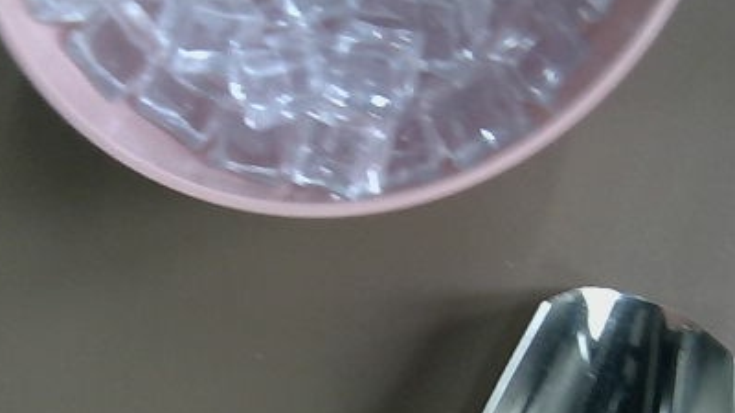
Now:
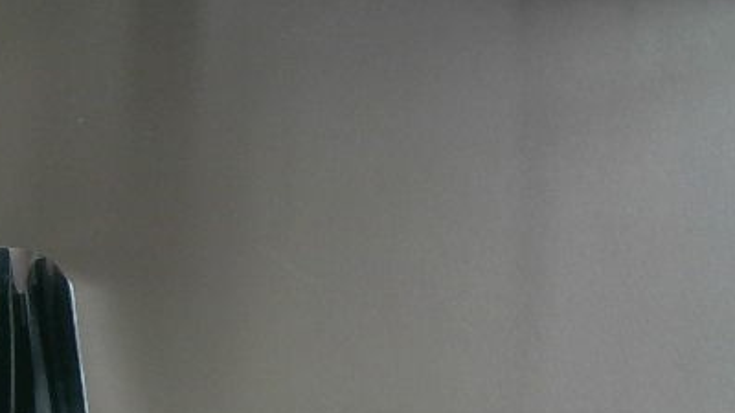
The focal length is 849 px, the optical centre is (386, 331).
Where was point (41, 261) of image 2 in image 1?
[690, 326]
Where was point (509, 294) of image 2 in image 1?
out of view
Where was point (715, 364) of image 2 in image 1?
out of view
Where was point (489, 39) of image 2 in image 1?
out of view
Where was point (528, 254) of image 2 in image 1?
out of view
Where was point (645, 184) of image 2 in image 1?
out of view
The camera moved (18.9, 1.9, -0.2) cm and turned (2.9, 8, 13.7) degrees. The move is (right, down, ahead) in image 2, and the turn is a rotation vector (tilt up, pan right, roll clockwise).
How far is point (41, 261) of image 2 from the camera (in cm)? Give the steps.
In image 1: (690, 326)
Lens distortion: small
With the camera's turn undone = (690, 326) rotated by (-2.9, -8, -13.7) degrees = (558, 313)
Disparity in x = 558 - 41 = 517 px
Pixels from centre = 558 - 386 = 172 px
Depth = (focal length * move right - pixels from centre * move ahead) / disparity = (849 * 18.9 - 172 * (-0.2)) / 517 = (16046.1 - (-34.4)) / 517 = 16080.5 / 517 = 31.1 cm
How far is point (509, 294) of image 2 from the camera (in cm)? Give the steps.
In image 1: out of view, so can't triangulate
Depth: about 33.7 cm
